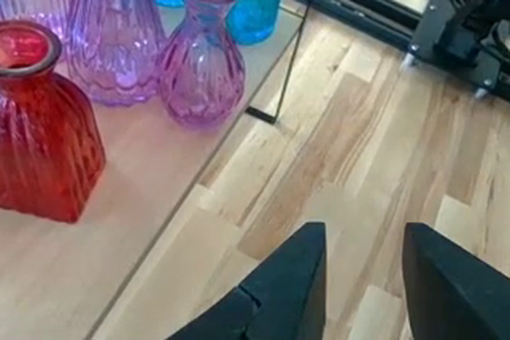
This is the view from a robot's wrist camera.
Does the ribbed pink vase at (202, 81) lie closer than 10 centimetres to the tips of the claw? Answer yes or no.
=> No
